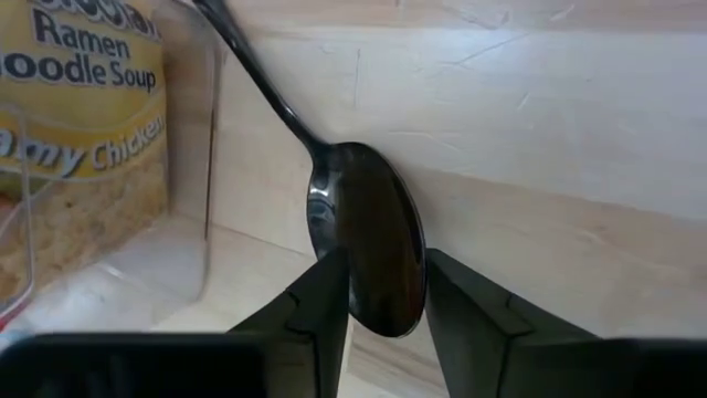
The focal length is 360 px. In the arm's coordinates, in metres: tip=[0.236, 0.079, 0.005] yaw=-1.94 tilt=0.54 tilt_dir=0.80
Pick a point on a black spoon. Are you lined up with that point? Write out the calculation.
Black spoon: at (361, 213)
Where the gripper would land: (389, 260)
Offset right in the picture ≈ -0.011 m
Offset up in the picture ≈ 0.014 m
Picture right, in the arm's axes = (cos(yaw), sin(yaw)) = (cos(-1.94), sin(-1.94)) = (-0.361, -0.933)
Picture up, in the arm's axes = (-sin(yaw), cos(yaw)) = (0.933, -0.361)
Move = offset right * picture right + offset up * picture up = -0.011 * (-0.361, -0.933) + 0.014 * (0.933, -0.361) = (0.017, 0.005) m
New position = tip + move = (0.236, 0.079) + (0.017, 0.005) = (0.253, 0.084) m
Length of the move = sqrt(0.017^2 + 0.005^2) = 0.018 m
Lined up (within 0.02 m)? 0.018 < 0.02, so yes
